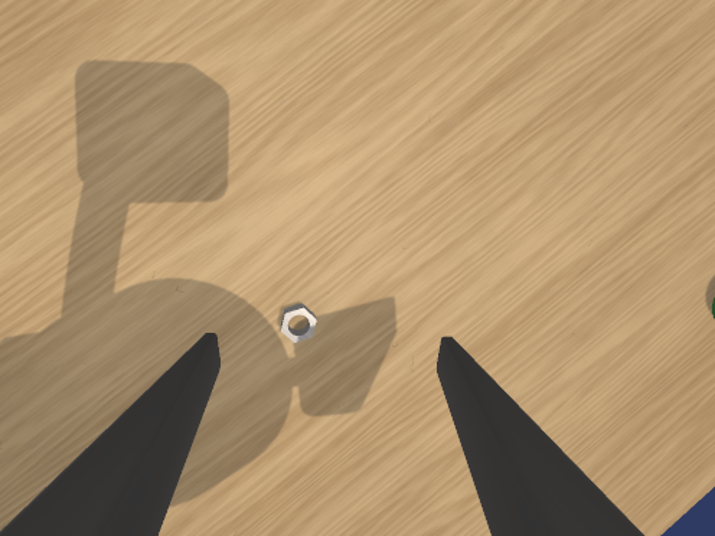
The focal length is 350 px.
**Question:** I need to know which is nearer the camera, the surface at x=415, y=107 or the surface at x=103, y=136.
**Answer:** the surface at x=103, y=136

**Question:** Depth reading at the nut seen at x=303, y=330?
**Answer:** 14 cm

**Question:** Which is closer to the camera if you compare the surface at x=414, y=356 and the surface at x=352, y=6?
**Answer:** the surface at x=352, y=6

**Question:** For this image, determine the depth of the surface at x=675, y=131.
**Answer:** 17 cm

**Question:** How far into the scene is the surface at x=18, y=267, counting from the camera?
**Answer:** 11 cm

